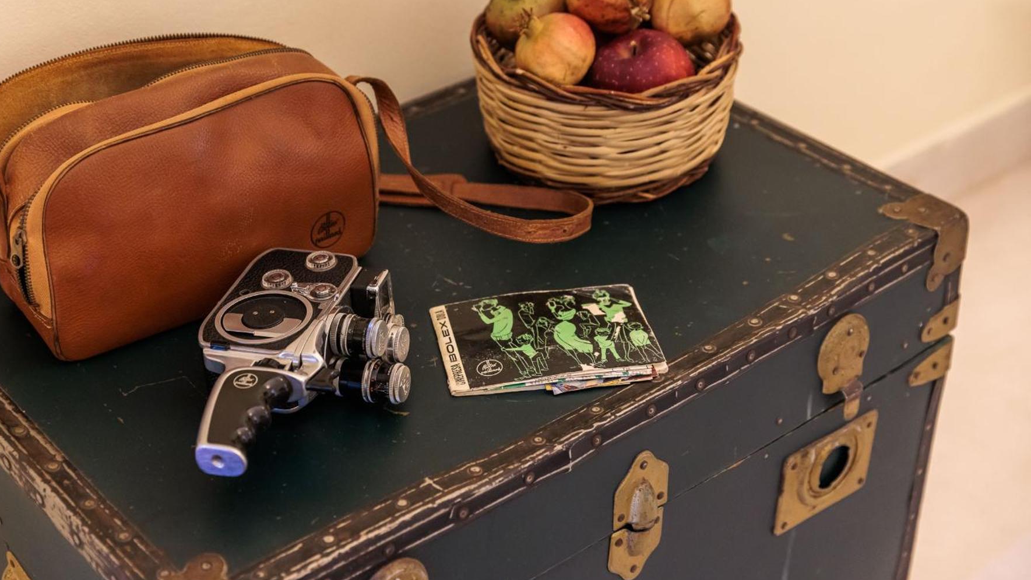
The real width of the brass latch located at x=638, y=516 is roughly 0.03 meters.
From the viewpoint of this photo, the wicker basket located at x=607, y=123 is 1.32 meters away.
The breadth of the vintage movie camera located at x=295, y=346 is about 0.11 meters.
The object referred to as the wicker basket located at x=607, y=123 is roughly 0.17 meters long.
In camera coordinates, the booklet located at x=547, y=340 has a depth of 1.24 meters.
